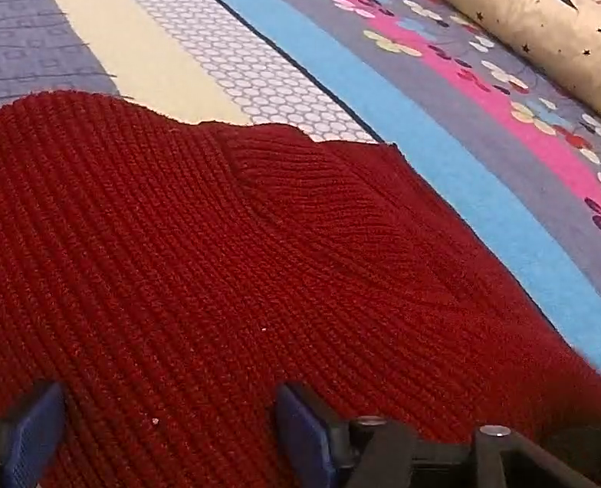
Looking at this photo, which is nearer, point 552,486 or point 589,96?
point 552,486

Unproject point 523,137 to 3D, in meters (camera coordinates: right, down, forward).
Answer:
(0.264, -0.122, 0.625)

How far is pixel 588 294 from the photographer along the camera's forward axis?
43.7 centimetres

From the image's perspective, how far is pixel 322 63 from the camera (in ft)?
1.884

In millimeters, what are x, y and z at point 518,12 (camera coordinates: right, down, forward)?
(394, -390, 883)

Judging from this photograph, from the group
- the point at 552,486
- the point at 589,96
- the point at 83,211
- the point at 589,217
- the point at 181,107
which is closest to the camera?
the point at 552,486

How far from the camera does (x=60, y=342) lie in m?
0.146

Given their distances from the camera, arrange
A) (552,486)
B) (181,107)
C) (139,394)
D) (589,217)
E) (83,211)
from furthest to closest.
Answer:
(589,217) → (181,107) → (83,211) → (139,394) → (552,486)

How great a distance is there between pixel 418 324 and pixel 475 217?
28.3 cm

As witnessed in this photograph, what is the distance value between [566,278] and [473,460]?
0.405 m

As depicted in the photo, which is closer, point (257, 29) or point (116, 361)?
point (116, 361)

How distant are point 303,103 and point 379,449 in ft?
1.420

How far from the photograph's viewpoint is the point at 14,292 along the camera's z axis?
0.155 metres

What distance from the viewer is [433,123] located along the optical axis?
0.556 meters

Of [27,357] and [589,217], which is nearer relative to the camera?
[27,357]

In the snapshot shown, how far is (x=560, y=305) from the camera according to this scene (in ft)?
1.342

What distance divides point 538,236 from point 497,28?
61.0 centimetres

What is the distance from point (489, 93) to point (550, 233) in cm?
28.4

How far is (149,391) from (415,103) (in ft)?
1.635

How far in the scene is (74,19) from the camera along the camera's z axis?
492 millimetres

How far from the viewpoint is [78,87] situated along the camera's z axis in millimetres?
410

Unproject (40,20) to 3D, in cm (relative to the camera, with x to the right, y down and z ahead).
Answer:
(-23.8, -21.8, 47.4)

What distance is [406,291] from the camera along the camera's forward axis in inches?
7.82
